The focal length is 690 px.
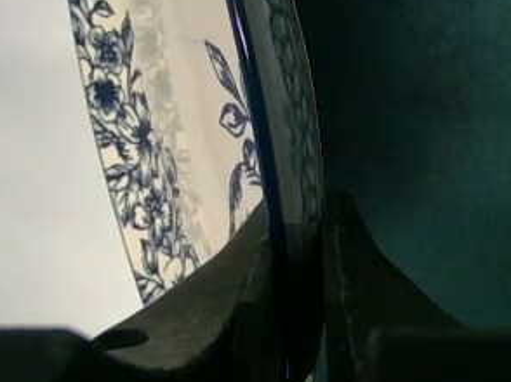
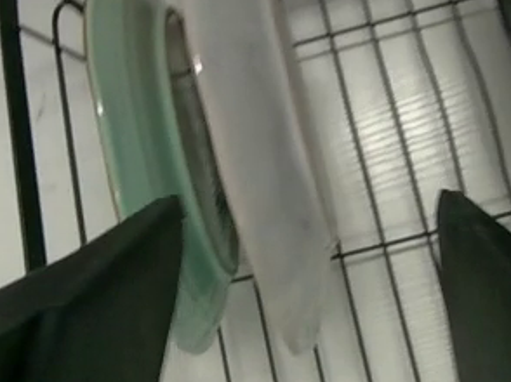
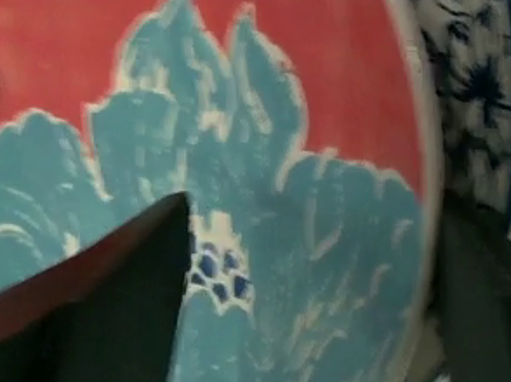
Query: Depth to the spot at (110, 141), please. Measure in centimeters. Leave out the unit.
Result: 20.2
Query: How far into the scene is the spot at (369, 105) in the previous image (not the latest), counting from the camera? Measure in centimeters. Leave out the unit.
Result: 41.8
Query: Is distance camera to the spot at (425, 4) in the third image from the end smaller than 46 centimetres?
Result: yes
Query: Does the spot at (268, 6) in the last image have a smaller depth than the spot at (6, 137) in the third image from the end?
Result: yes
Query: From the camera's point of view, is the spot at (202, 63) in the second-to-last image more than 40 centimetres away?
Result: no
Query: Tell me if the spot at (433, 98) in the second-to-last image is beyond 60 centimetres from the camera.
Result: no
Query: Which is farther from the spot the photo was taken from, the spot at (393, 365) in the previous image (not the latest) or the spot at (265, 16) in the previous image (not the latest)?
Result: spot at (393, 365) in the previous image (not the latest)
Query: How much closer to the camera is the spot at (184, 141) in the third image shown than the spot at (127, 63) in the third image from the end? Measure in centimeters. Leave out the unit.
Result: 4.8
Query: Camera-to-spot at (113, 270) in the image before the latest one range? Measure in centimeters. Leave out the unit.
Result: 10.8
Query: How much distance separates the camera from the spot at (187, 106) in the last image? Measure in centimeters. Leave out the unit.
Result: 17.6
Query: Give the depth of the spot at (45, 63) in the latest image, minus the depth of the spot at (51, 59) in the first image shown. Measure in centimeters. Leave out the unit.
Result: -15.8
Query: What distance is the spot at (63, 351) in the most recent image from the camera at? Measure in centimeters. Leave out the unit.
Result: 8.4
